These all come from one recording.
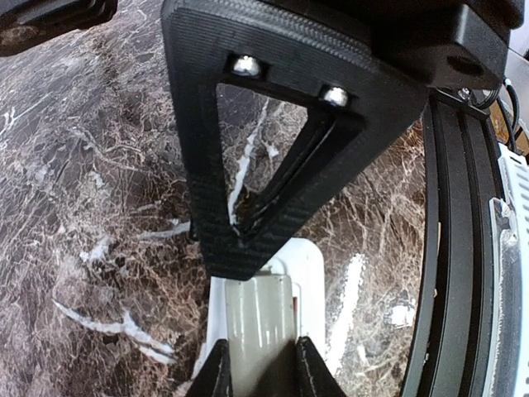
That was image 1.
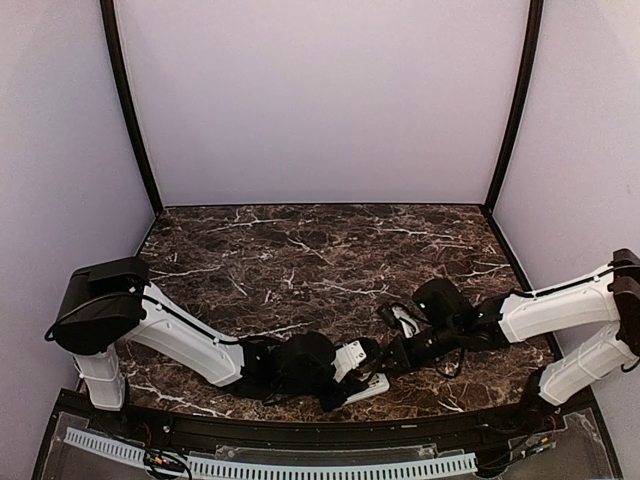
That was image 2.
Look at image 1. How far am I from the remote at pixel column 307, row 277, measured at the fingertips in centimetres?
Estimated at 4.1 centimeters.
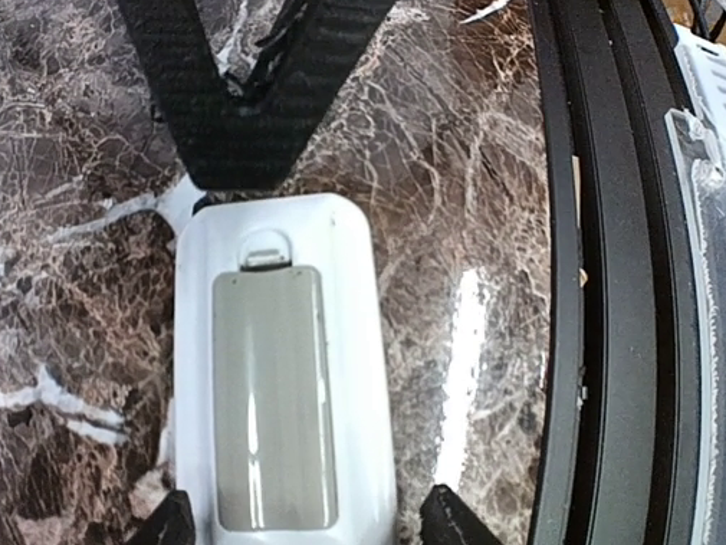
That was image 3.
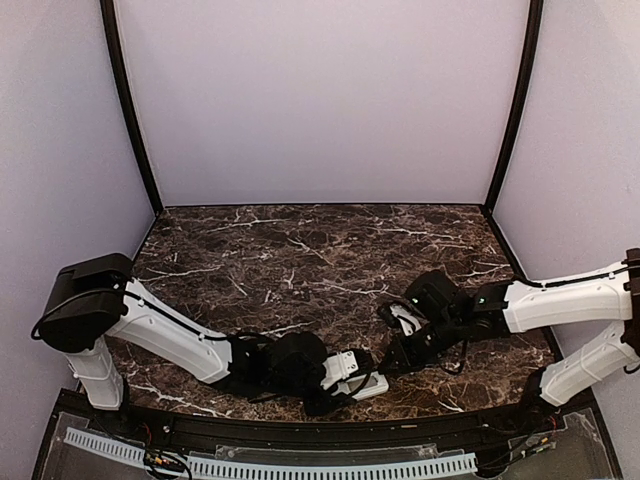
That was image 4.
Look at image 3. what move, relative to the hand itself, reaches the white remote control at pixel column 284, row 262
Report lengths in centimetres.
That's 0.6 centimeters left, 4.0 centimeters up and 3.7 centimeters forward.
